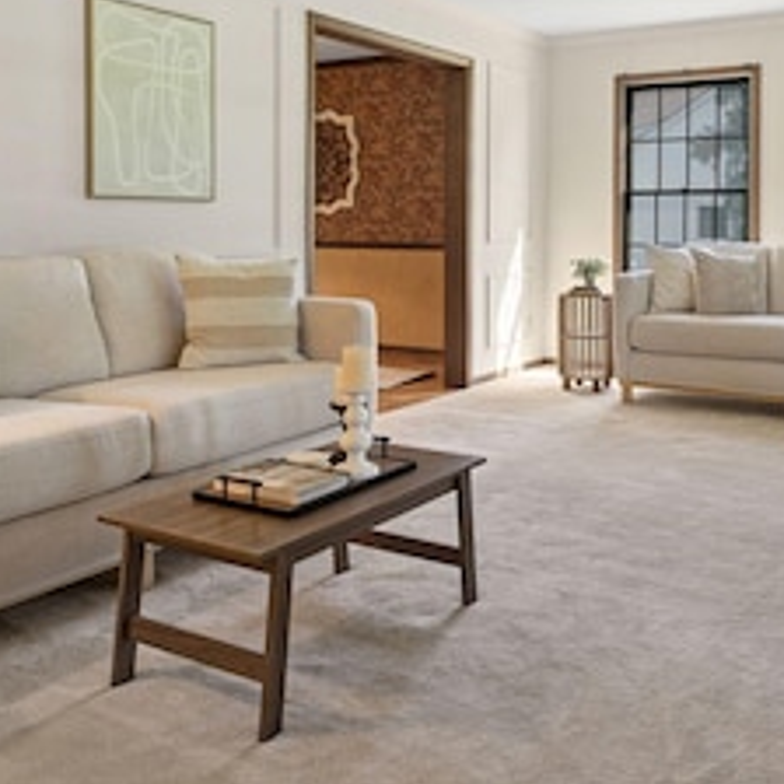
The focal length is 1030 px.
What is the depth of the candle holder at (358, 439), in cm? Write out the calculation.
Opposite edges: (358, 389), (359, 480)
Physical span ≈ 23.2 cm
Span in pixels = sqrt((359 - 358)^2 + (480 - 389)^2) = 91 px
Depth = focal length * physical span / span in pixels = 1030 * 23.2 / 91 = 262.6 cm
